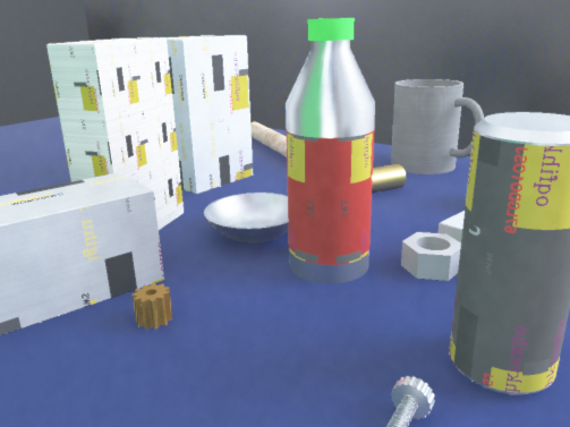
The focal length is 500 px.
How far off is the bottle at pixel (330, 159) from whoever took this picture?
about 329 mm

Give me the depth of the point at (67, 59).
about 368 mm

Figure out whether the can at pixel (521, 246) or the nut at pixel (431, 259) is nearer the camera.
the can

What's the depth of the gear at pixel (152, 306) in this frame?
about 309 mm

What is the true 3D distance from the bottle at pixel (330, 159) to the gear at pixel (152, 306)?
about 146 mm

